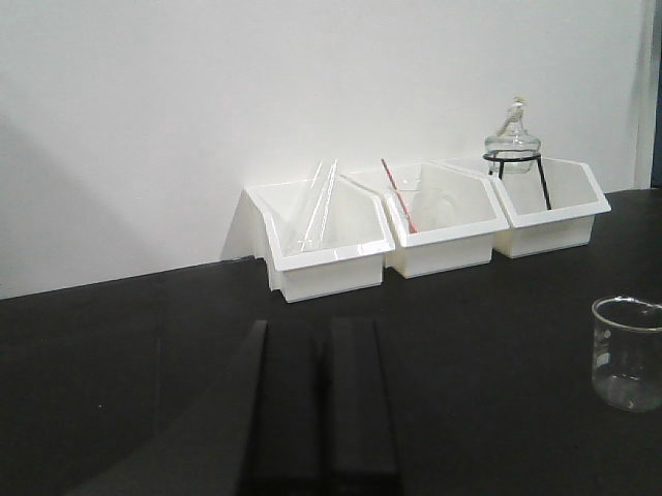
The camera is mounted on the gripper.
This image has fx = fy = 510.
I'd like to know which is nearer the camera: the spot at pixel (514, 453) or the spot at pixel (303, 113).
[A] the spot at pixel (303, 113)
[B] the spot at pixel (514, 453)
[B]
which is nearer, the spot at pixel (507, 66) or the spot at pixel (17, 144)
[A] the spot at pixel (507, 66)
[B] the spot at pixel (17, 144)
[B]
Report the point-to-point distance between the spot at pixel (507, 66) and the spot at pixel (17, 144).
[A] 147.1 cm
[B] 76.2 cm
[B]
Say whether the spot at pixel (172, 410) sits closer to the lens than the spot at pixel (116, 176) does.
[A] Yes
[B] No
[A]
